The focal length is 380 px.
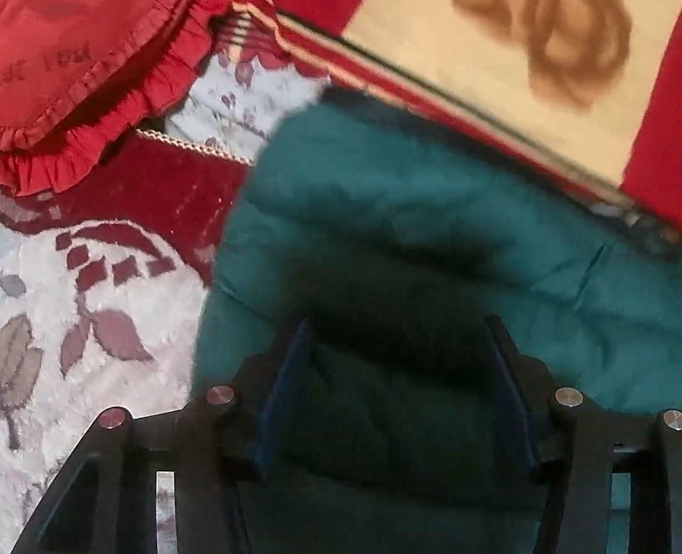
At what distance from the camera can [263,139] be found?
12.70 inches

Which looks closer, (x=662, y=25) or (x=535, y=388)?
(x=535, y=388)

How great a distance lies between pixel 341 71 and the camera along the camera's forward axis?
0.28 meters

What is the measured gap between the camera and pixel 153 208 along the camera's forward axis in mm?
294

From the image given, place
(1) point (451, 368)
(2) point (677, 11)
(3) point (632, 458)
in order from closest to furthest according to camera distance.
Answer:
(3) point (632, 458) → (1) point (451, 368) → (2) point (677, 11)

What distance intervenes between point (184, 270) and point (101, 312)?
0.07 metres

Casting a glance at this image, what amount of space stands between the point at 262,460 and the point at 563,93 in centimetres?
33.2

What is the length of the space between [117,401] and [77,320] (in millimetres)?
77

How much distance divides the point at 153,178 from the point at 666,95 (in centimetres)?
48.5

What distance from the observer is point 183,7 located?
9.94 inches

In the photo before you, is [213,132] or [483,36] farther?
[213,132]

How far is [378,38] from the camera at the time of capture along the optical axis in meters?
0.26

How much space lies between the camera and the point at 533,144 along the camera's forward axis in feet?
0.90

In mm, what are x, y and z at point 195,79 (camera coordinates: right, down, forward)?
(-139, -174, 298)

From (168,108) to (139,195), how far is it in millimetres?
90

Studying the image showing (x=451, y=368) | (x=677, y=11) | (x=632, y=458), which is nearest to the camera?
(x=632, y=458)

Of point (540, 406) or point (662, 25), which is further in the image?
point (662, 25)

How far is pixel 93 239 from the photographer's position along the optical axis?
0.27 meters

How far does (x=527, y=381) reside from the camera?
0.266ft

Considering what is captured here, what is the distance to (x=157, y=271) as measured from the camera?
25.7cm

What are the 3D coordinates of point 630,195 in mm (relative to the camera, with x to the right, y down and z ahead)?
(260, -69, 269)

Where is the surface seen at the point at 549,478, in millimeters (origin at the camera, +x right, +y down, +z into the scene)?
(40, 43, 62)

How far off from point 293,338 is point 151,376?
149 mm
